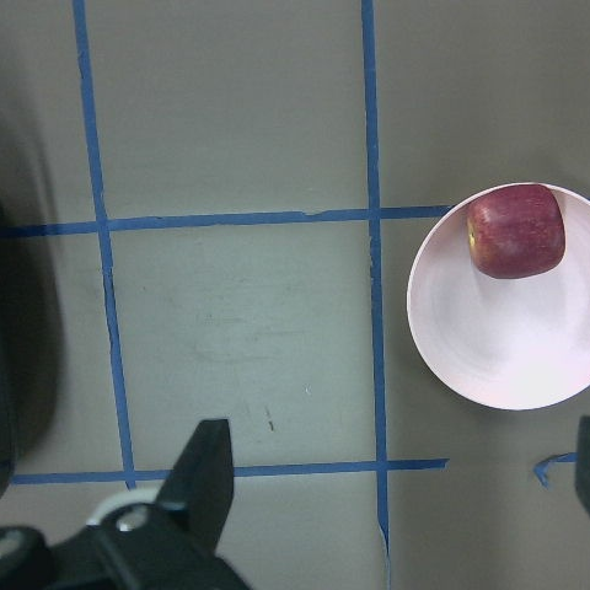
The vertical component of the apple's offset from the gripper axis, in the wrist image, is three centimetres up.
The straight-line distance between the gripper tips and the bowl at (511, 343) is thirty-eight centimetres.
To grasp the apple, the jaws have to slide right.
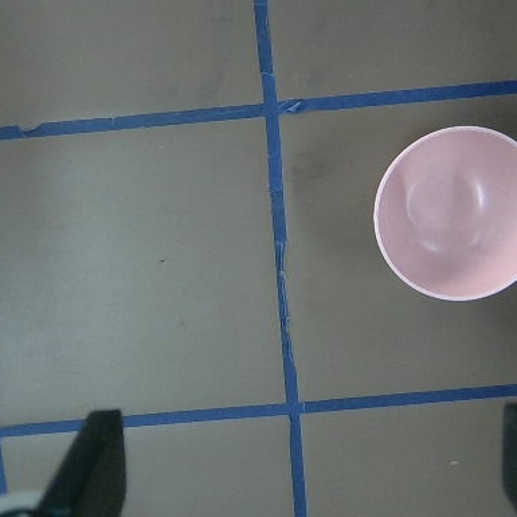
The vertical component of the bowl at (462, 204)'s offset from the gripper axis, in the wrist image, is two centimetres up.
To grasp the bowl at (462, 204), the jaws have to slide right.
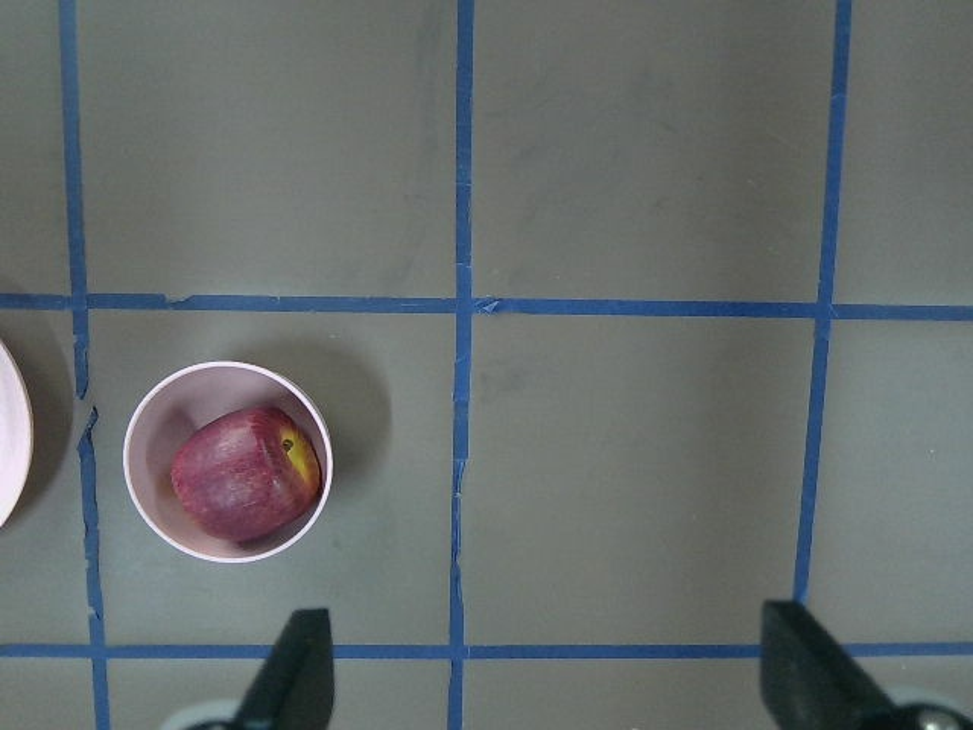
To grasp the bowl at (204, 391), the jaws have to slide left.
